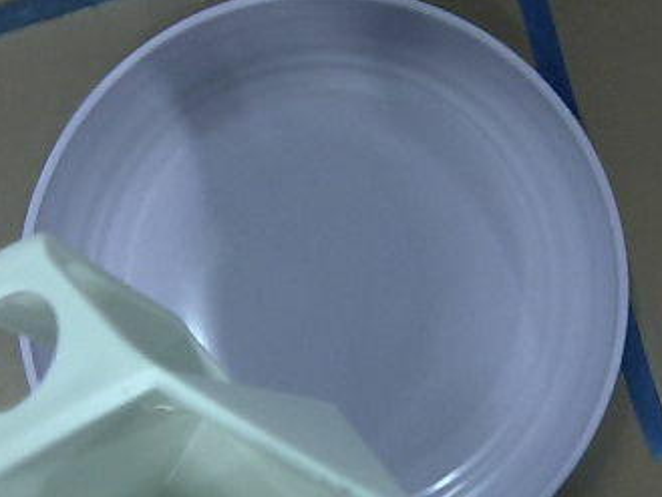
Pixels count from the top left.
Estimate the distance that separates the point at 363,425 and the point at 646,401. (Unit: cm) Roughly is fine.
Taking depth into account, the point at 363,425 and the point at 646,401 are 10 centimeters apart.
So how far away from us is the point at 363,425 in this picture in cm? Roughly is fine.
From the viewpoint of this photo, the point at 363,425 is 33 centimeters away.
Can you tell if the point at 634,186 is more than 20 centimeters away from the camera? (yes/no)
yes
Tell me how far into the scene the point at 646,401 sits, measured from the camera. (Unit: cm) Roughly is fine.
The distance from the camera to the point at 646,401 comes out to 33 centimeters.
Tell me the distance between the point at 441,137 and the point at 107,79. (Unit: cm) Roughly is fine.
The point at 441,137 and the point at 107,79 are 11 centimeters apart.
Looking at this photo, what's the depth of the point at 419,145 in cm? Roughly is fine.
The camera is separated from the point at 419,145 by 32 centimeters.
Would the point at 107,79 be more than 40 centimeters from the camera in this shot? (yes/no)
no
